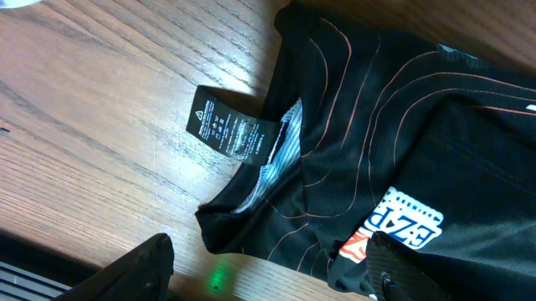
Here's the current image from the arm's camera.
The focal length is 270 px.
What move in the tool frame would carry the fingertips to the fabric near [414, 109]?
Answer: 7.1 centimeters right; 3.3 centimeters up; 5.7 centimeters forward.
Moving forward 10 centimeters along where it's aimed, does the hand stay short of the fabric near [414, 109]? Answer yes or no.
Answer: No.
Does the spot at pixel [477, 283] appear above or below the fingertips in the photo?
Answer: Below.
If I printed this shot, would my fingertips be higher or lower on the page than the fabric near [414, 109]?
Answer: Lower.
